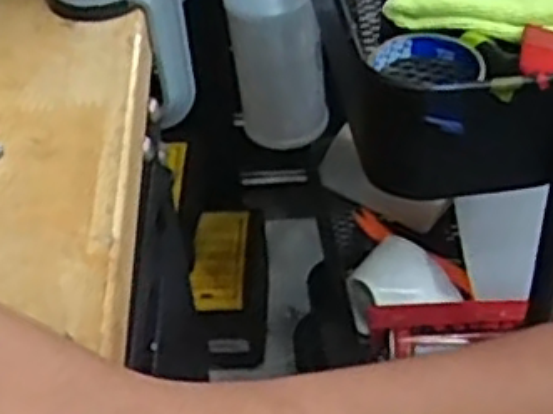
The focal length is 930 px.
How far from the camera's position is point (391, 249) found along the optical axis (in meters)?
0.877

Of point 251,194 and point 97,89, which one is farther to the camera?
point 251,194

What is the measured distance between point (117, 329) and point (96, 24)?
0.186m

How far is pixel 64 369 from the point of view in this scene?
0.226m

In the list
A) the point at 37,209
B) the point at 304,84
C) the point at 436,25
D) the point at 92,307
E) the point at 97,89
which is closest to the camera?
the point at 92,307

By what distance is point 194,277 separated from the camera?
4.152 ft

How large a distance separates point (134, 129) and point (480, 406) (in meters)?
0.199

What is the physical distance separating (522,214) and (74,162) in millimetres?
456

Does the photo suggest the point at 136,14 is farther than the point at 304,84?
No

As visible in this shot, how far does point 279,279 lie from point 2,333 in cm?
132.2

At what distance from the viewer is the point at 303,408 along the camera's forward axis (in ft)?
0.843

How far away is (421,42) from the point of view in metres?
0.672

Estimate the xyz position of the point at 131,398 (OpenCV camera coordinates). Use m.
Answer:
(-0.036, 0.047, 0.233)

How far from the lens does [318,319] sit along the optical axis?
125.2 cm

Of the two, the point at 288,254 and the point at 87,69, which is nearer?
the point at 87,69

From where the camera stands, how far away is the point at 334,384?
268 mm

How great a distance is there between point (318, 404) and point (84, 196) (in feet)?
0.500

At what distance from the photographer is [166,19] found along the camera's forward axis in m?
0.478

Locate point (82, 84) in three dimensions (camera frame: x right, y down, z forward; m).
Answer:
(-0.087, -0.055, 0.426)

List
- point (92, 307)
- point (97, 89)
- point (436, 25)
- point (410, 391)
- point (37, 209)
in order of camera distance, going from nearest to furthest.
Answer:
point (410, 391) < point (92, 307) < point (37, 209) < point (97, 89) < point (436, 25)

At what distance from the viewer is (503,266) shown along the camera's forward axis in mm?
790

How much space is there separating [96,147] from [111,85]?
4.5 cm

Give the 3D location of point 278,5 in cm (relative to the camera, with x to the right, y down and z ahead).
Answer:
(0.2, -17.5, 81.2)
